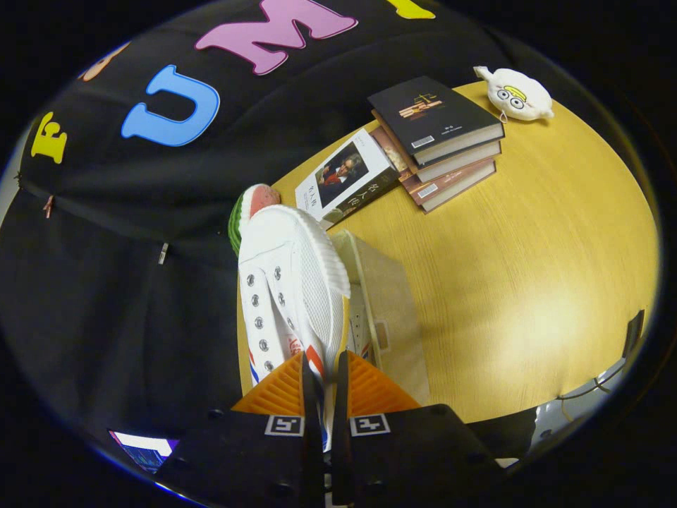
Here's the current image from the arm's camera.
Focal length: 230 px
the counter at (525, 267) distance to camera ... 10 in
camera range to the open box at (388, 310) ... 10 in
farther object (pixel (360, 275) | the white shoe at (286, 281)) ... Pixel (360, 275)
direct distance pixel (257, 286)–the counter at (525, 267) ... 14 in
range the white shoe at (286, 281) to the open box at (388, 310) ... 6 in
more remote of pixel (212, 234) and pixel (189, 161) ... Pixel (212, 234)
